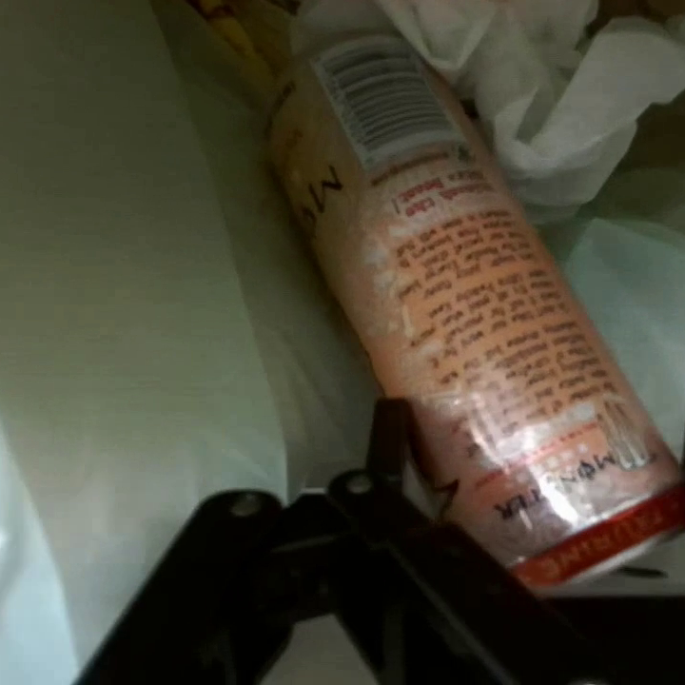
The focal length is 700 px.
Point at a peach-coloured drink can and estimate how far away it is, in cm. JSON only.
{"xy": [544, 455], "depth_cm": 13.6}
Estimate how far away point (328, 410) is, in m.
0.153
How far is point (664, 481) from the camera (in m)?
0.139
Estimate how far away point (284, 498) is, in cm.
13.4
